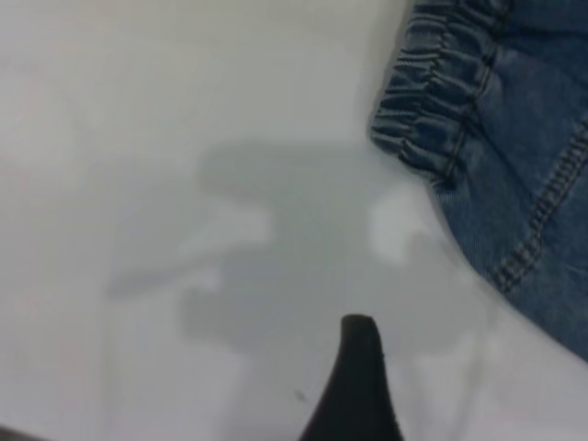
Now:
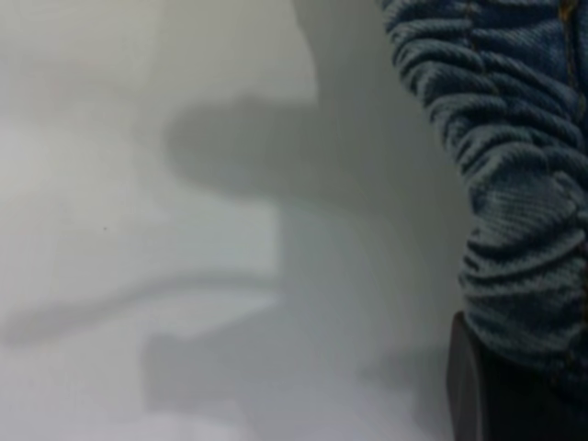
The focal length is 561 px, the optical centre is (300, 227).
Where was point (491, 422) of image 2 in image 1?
on the gripper
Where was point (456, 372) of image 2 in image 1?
on the gripper
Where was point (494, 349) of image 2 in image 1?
on the gripper
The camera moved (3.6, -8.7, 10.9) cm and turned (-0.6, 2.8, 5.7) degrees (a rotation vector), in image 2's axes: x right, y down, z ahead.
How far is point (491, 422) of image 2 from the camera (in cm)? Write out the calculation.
Match in image 1: it moves with the camera, so can't triangulate
Depth by eye ≈ 8.6 cm
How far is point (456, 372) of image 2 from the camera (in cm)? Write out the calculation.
Match in image 1: it moves with the camera, so can't triangulate
Depth by eye ≈ 12.5 cm
